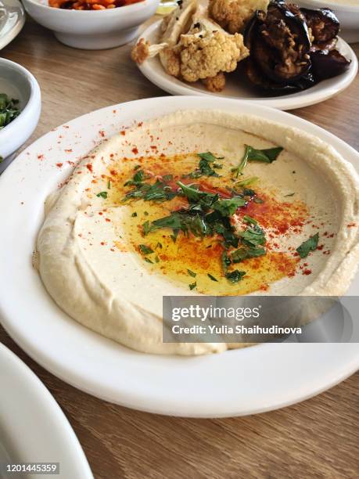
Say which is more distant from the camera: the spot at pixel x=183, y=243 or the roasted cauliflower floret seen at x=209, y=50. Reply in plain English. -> Ranking the spot at pixel x=183, y=243 and the roasted cauliflower floret seen at x=209, y=50 by depth, the farther comes out as the roasted cauliflower floret seen at x=209, y=50.
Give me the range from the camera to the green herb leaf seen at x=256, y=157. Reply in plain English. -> The distance between the lens and the green herb leaf seen at x=256, y=157 is 17.0 inches.
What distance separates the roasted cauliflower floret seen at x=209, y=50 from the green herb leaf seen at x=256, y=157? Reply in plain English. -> distance from the roasted cauliflower floret seen at x=209, y=50 to the green herb leaf seen at x=256, y=157 is roughly 4.1 inches
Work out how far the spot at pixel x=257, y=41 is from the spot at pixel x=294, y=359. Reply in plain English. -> The Euclidean distance from the spot at pixel x=257, y=41 to the spot at pixel x=294, y=359 measures 10.0 inches.
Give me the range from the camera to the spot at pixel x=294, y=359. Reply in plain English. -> The spot at pixel x=294, y=359 sits 12.9 inches from the camera.
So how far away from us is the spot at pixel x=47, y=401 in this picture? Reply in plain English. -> From the viewpoint of this photo, the spot at pixel x=47, y=401 is 11.9 inches away.
